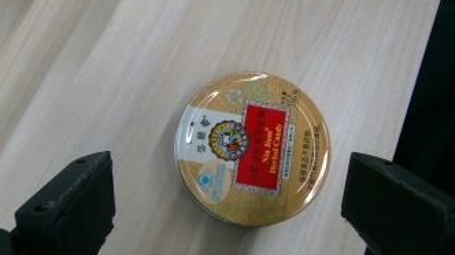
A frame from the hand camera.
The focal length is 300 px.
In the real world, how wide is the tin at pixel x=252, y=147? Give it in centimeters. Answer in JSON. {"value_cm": 7}
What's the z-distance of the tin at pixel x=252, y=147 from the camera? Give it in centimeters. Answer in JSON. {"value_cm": 13}
